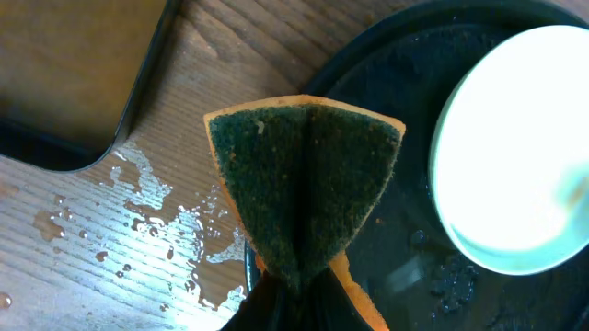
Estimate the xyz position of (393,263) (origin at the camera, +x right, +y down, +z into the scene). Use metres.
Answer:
(0.076, 0.077, 0.236)

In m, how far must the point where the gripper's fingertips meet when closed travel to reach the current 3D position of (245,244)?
0.125

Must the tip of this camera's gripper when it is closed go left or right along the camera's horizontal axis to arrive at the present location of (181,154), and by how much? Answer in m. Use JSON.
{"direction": "left", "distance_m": 0.076}

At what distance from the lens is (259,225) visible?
0.075 metres

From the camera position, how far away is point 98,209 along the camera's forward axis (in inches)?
7.56

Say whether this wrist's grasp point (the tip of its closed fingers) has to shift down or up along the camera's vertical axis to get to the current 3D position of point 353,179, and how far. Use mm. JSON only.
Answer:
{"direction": "up", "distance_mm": 30}

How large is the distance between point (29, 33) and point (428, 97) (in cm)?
26.0

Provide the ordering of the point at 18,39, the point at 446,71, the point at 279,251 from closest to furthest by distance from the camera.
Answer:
the point at 279,251, the point at 18,39, the point at 446,71

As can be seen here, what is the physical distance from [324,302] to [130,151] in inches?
6.91

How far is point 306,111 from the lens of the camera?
8.1cm

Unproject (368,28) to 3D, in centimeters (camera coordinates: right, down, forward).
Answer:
(4.7, -9.0, 19.6)

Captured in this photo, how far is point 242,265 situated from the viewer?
0.215 metres

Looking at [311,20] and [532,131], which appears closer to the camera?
[311,20]

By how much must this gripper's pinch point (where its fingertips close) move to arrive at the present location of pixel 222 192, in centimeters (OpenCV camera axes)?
(-5.1, -1.5, 11.1)

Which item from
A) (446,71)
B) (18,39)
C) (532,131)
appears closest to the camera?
(18,39)

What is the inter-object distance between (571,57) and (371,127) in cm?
26.3

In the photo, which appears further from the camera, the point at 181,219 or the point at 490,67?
the point at 490,67

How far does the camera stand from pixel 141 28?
183 mm

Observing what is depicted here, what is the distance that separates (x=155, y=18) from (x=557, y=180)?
34.4 centimetres

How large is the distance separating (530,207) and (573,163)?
54 millimetres

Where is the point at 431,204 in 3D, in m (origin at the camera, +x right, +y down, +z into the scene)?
(0.106, 0.031, 0.237)

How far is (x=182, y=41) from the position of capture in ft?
0.626

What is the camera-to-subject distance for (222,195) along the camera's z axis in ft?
0.677

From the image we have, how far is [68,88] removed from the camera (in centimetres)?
17.9

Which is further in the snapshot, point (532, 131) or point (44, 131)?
point (532, 131)

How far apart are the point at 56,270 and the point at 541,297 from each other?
15.43 inches

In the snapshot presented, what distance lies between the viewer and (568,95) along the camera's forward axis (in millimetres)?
241
